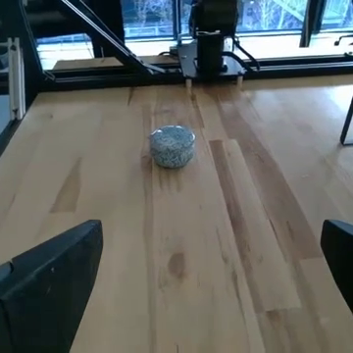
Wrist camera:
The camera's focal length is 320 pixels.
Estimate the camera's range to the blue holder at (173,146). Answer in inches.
Roughly 16.6 inches

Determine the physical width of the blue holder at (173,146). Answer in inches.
Roughly 2.5 inches

